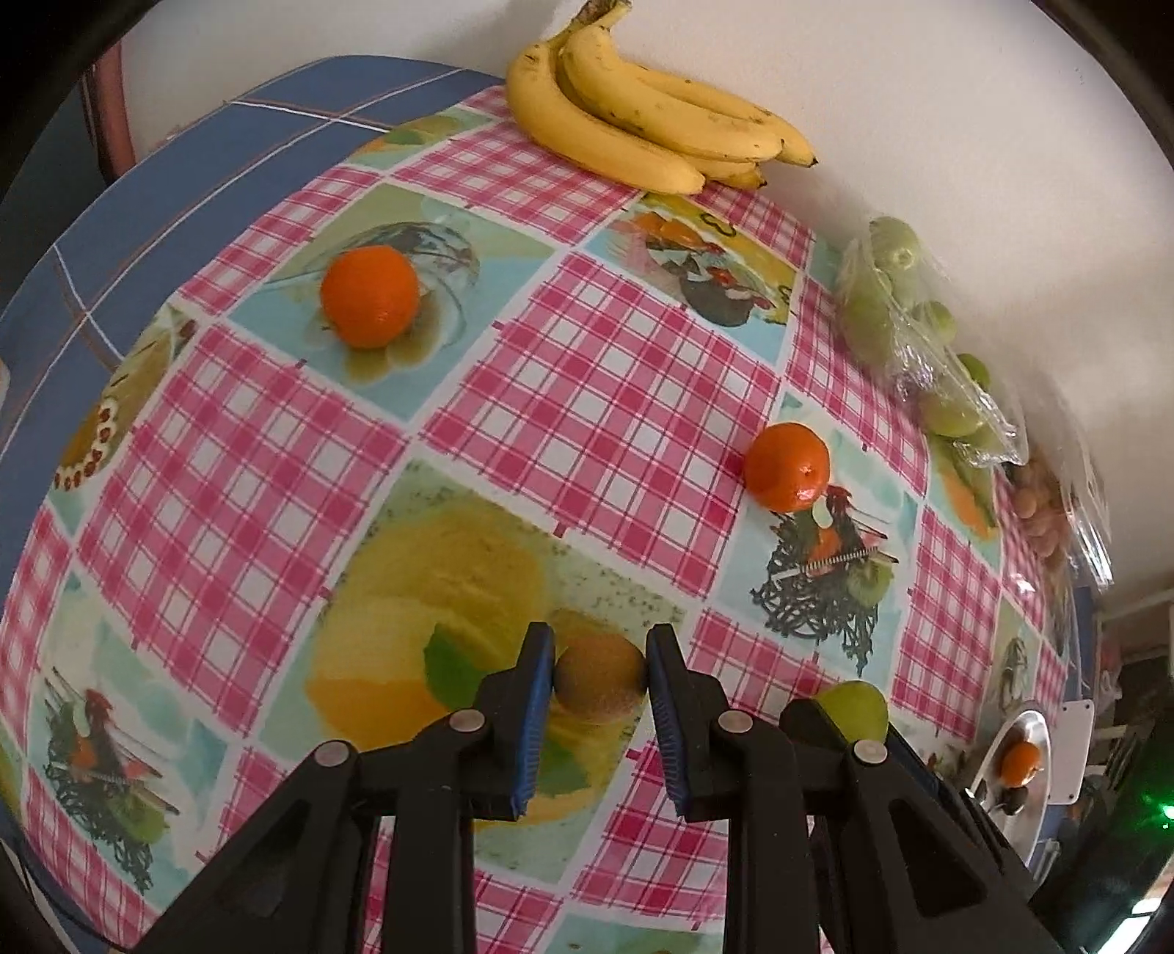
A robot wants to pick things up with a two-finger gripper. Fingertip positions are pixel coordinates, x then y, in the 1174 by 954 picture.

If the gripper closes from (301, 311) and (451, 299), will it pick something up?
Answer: Yes

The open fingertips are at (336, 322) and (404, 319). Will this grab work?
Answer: No

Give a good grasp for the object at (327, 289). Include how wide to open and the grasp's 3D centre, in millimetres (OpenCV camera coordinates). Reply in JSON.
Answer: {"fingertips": [[289, 321], [459, 324]], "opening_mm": 73, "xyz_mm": [-88, -76, 148]}

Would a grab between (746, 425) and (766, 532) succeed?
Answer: Yes

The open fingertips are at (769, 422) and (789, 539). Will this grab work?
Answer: Yes

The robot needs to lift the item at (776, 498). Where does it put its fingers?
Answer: [[738, 417], [803, 535]]

